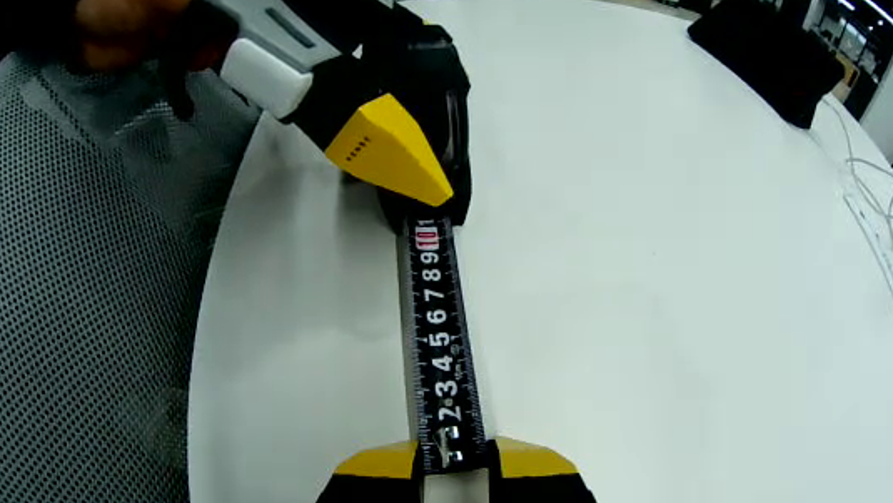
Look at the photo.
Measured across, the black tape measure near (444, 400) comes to 0.023 meters.
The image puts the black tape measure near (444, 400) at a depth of 0.121 meters.
